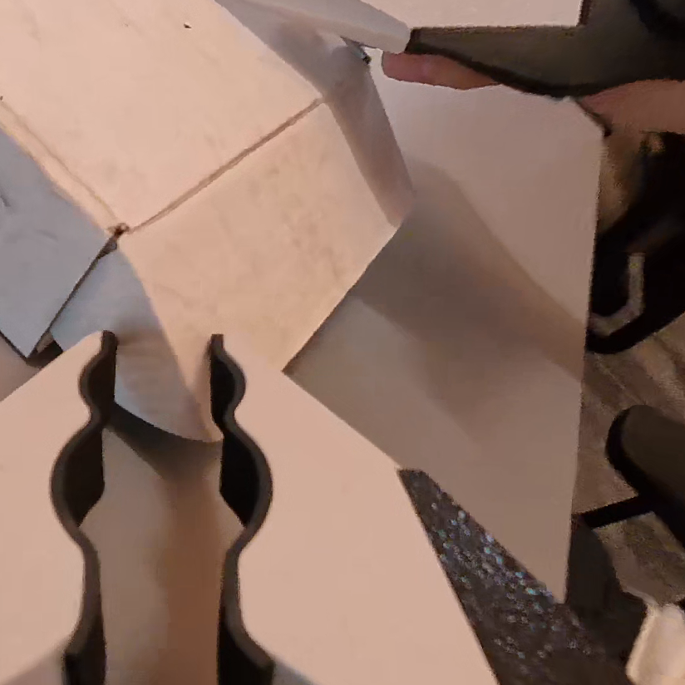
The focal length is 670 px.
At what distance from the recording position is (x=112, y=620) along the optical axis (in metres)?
0.14

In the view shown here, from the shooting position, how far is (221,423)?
12.9cm

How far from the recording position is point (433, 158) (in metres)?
0.39

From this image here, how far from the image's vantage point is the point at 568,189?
0.50 metres

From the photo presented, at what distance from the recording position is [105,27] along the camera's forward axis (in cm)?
16.1

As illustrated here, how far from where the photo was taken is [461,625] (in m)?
0.08

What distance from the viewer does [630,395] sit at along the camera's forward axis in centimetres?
235.5

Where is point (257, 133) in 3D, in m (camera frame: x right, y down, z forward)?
(-0.024, -0.054, 0.182)

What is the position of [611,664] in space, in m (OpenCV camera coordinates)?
(0.027, 0.034, 0.076)

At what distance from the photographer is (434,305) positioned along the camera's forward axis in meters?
0.31

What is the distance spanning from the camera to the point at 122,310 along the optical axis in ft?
0.46

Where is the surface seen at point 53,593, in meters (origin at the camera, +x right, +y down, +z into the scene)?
(-0.032, 0.029, 0.068)
